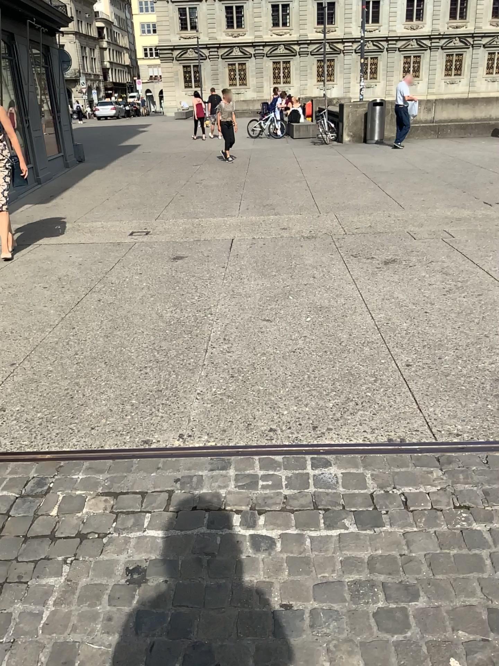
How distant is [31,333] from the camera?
397 centimetres

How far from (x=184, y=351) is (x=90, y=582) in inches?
73.6

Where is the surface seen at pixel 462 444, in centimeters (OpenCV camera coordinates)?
(94, 52, 244)

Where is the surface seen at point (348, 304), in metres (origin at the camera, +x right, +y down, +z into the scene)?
(0.77, -0.16, 4.26)

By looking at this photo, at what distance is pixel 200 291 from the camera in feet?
15.4

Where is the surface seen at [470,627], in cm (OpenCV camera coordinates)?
(65, 88, 162)

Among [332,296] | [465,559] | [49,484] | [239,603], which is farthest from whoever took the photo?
[332,296]

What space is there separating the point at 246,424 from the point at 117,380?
0.91m

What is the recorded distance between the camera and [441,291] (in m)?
4.46

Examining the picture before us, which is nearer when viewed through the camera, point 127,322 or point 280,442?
point 280,442

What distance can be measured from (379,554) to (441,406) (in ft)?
3.65

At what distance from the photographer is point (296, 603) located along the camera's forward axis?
171 centimetres

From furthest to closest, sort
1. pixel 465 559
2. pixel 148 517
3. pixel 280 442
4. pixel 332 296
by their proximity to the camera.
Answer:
pixel 332 296 > pixel 280 442 > pixel 148 517 > pixel 465 559

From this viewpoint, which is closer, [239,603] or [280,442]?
[239,603]

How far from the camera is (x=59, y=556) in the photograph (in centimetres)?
192

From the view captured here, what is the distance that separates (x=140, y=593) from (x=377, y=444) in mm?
1209

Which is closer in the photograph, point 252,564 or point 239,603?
point 239,603

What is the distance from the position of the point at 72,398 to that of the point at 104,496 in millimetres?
935

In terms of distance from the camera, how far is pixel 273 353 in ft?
11.4

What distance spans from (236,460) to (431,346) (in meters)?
1.68

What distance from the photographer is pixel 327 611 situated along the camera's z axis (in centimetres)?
168

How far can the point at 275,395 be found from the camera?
295 centimetres

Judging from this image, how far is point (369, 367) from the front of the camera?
3.23m
